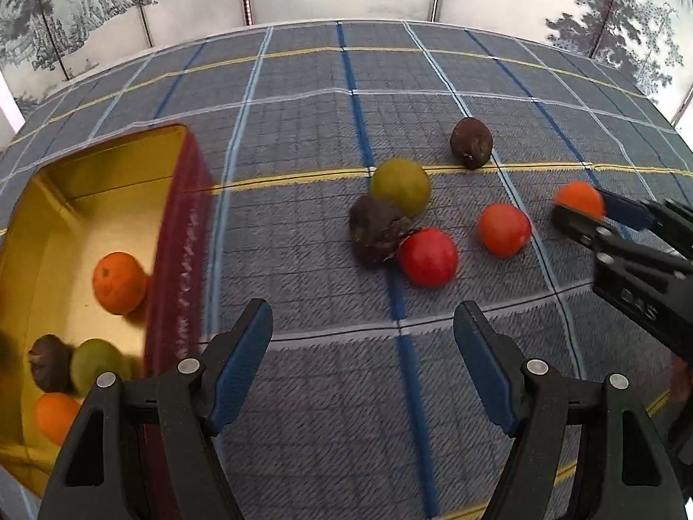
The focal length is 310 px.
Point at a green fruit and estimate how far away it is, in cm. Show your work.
Pixel: (401, 187)
Endpoints: (376, 166), (429, 202)
Apparent size = √((429 − 376)² + (202 − 166)²) = 64 px
True size ≈ 3.7 cm
Distance = focal length × true size / apparent size = 310 × 3.7 / 64 = 17.9 cm
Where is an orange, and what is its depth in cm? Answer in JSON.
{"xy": [579, 197], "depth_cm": 16.0}
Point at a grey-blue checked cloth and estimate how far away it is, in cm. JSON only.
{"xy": [310, 410], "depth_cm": 12.4}
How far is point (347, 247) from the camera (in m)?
0.18
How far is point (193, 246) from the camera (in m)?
0.15
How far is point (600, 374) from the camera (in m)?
0.13
